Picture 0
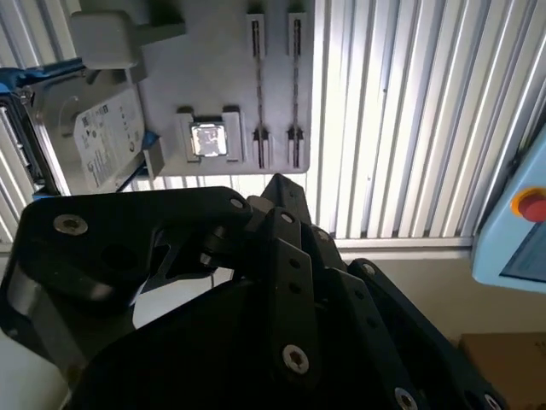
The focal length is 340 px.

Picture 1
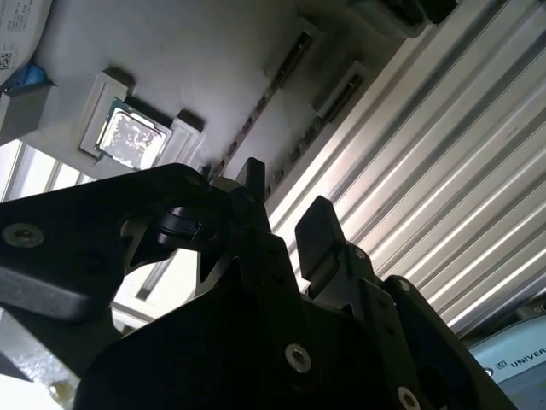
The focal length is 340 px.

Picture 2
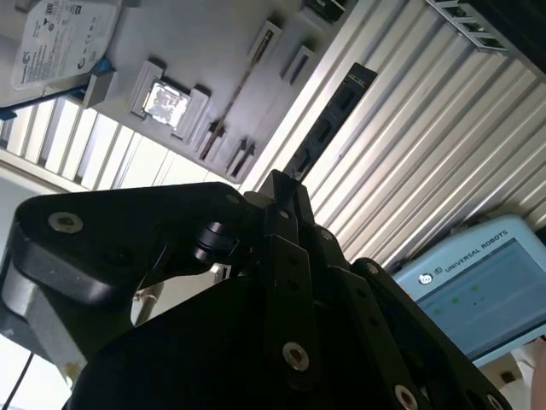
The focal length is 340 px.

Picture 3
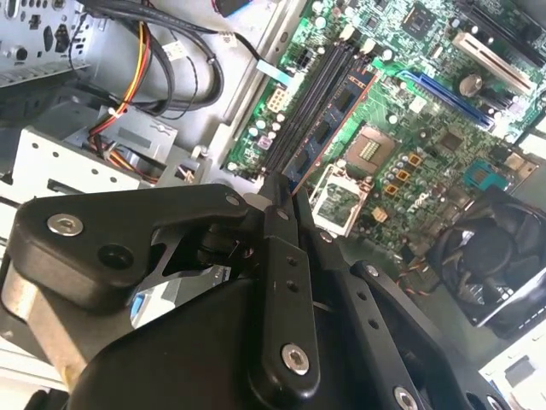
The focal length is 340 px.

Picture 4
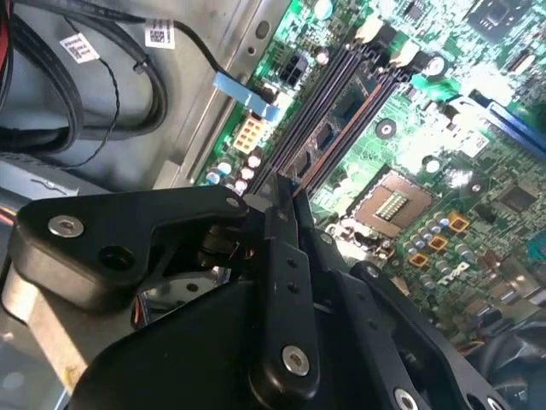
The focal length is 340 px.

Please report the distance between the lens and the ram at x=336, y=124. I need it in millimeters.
Its depth is about 187 mm.
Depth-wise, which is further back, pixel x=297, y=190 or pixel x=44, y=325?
Pixel x=297, y=190 lies farther out.
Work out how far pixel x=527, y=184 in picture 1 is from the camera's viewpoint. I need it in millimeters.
Maybe 249 mm.
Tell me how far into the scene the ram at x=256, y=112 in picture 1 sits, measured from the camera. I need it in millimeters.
Depth: 210 mm.
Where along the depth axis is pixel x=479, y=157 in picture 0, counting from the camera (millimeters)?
Somewhere near 372 mm.
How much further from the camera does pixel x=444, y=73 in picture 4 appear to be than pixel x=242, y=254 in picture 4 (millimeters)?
Roughly 65 mm.
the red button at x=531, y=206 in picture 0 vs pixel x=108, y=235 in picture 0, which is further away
the red button at x=531, y=206 in picture 0
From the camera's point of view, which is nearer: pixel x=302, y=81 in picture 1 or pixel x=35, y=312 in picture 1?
Pixel x=35, y=312 in picture 1 is closest.
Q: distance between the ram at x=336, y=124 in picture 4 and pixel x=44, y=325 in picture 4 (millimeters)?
They're about 161 mm apart.
